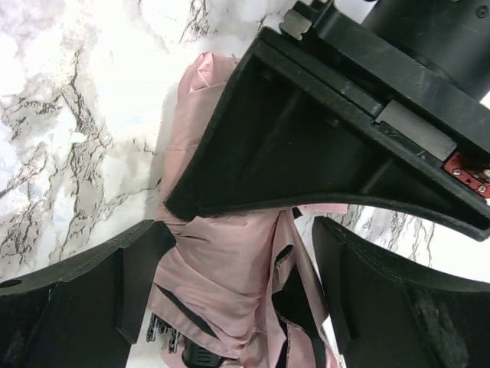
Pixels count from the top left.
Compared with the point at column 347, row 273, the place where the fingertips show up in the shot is higher.
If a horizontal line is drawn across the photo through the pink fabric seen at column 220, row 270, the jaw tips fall above it.
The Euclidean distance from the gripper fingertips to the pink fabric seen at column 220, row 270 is 0.023 metres.
